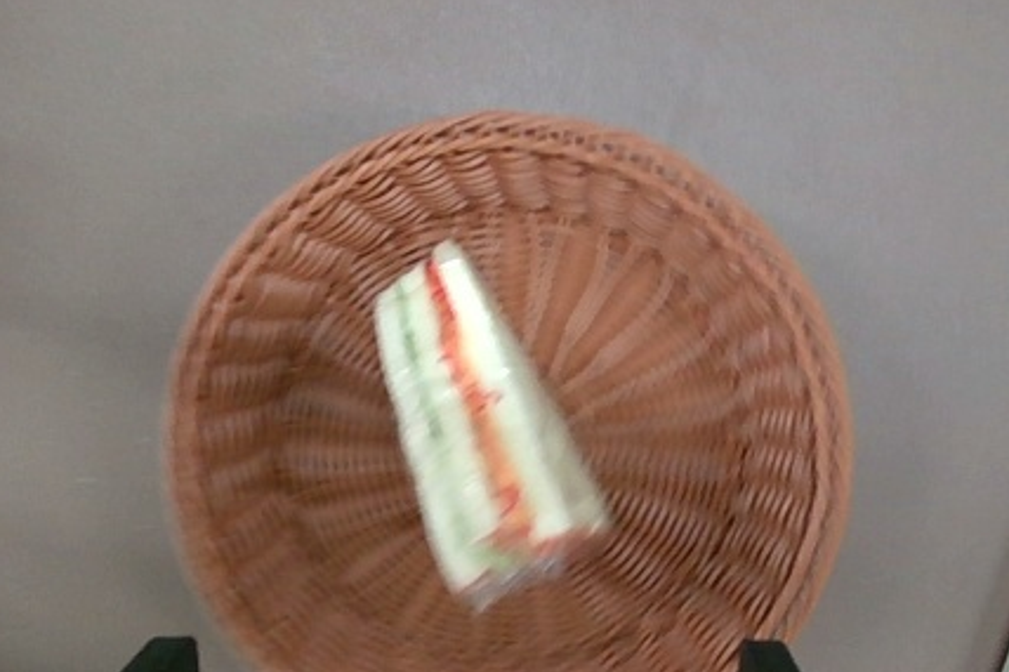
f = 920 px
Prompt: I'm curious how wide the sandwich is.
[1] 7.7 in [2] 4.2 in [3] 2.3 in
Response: [3] 2.3 in

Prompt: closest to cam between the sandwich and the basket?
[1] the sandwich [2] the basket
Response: [1] the sandwich

